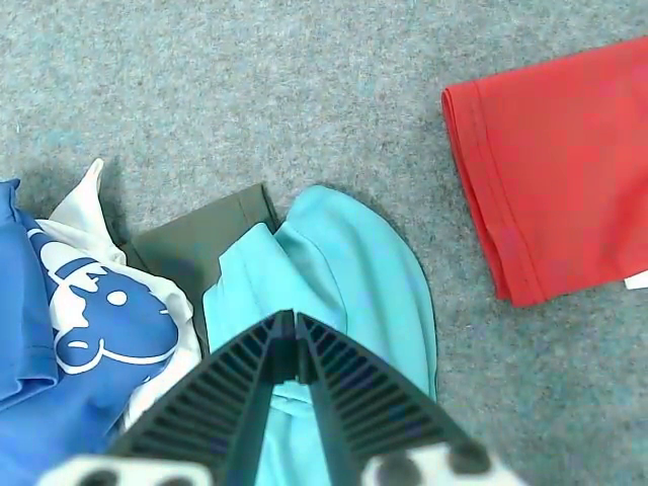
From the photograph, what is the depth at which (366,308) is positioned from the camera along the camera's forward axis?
263mm

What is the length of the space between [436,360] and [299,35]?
228 millimetres

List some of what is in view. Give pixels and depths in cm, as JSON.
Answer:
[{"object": "blue-and-white shirt", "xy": [90, 324], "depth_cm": 24.4}, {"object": "teal shirt", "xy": [345, 263], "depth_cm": 27.1}]

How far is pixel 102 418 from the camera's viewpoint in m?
0.241

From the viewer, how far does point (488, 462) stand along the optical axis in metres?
0.073

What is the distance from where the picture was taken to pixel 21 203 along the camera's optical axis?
31.8cm

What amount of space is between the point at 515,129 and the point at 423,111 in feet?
0.183

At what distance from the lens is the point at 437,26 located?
0.295 metres

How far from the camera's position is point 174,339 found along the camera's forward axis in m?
0.263

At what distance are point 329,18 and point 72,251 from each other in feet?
0.714

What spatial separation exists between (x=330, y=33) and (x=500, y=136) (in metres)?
0.128

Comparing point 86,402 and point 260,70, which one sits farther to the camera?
point 260,70

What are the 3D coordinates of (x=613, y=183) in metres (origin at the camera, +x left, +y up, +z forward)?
(-0.171, 0.031, 0.265)

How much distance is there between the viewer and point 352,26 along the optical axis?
303mm

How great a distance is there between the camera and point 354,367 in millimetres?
104

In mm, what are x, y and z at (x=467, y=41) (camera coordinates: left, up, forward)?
(-97, 124, 292)
